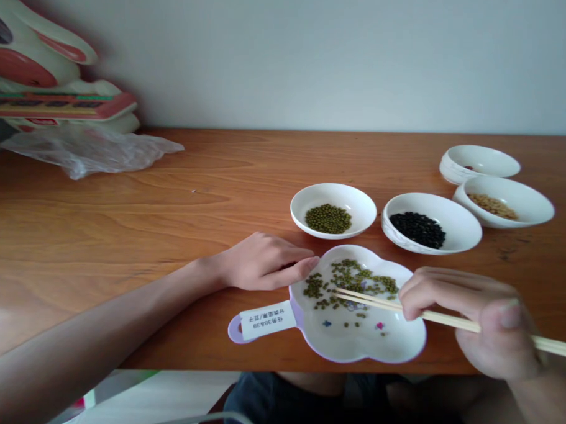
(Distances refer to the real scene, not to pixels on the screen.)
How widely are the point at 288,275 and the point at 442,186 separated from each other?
1.224 ft

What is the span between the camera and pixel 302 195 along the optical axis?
281 millimetres

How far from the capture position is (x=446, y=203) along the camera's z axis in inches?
10.09

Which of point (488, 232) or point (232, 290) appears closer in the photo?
point (232, 290)

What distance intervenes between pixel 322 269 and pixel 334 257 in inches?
1.01

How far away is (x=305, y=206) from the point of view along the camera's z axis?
29.8cm

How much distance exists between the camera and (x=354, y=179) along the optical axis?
37.1cm

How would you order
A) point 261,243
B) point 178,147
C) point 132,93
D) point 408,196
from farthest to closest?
1. point 132,93
2. point 178,147
3. point 408,196
4. point 261,243

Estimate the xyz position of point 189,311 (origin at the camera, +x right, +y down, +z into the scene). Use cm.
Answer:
(-10.7, 15.3, 23.1)

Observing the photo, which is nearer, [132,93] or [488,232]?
[488,232]

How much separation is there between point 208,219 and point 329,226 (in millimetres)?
193

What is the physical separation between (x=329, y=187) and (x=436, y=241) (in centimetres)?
18.3

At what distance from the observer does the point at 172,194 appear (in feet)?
1.200

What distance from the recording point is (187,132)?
530 mm

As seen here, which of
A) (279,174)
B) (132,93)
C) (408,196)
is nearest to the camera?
(408,196)

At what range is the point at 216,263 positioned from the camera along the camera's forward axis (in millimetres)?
229

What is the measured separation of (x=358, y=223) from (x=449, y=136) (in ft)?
1.513

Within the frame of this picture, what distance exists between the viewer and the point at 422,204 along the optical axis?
0.911 feet

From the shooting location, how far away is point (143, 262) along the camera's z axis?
27.9 centimetres

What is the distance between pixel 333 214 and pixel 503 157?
339 millimetres

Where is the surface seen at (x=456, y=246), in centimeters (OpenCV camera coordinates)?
(22.3, 5.9, 22.8)

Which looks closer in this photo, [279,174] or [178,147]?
[279,174]

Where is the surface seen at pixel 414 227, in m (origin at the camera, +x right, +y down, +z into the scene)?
(0.201, 0.031, 0.276)
